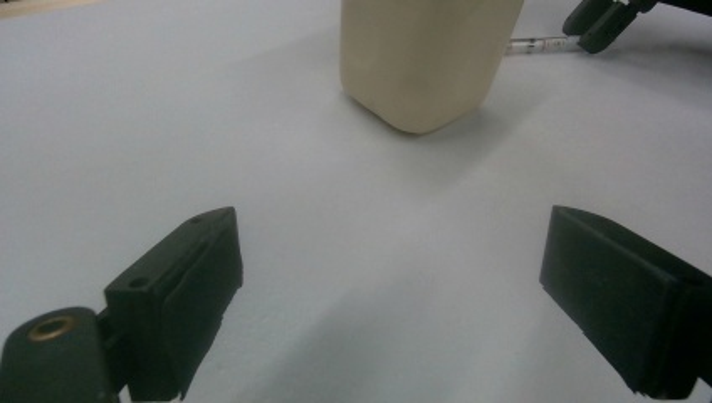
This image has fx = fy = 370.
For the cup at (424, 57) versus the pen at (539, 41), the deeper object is the pen.
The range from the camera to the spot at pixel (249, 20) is 31.9 centimeters.
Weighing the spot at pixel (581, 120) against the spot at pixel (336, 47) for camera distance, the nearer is the spot at pixel (581, 120).
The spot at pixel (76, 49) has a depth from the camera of 26.6 centimeters.
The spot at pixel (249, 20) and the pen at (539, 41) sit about 25.7 centimeters from each other.
